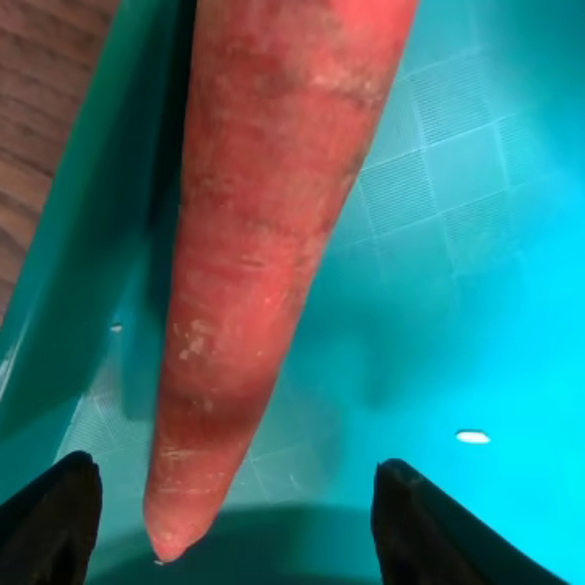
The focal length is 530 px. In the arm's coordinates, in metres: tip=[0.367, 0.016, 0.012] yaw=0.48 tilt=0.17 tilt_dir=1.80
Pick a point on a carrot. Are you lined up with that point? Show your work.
Carrot: pixel (296, 57)
Where the gripper would land: (235, 481)
Error right in the image ~ 0.006 m
Error up in the image ~ 0.069 m
Image right, in the arm's axes = (cos(yaw), sin(yaw)) = (cos(0.48), sin(0.48)) = (0.887, 0.462)
Image up, in the arm's axes = (-sin(yaw), cos(yaw)) = (-0.462, 0.887)
Move = error right * image right + error up * image up = 0.006 * (0.887, 0.462) + 0.069 * (-0.462, 0.887) = (-0.027, 0.064) m
Target = tip + move = (0.367, 0.016) + (-0.027, 0.064) = (0.340, 0.080) m
Distance to move = sqrt((-0.027)**2 + 0.064**2) = 0.069 m
Lined up (within 0.02 m)? 0.069 >= 0.02, so no
